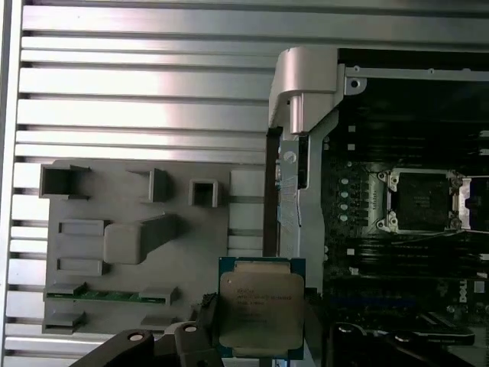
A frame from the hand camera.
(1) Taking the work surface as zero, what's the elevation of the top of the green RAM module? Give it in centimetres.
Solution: 2.9 cm
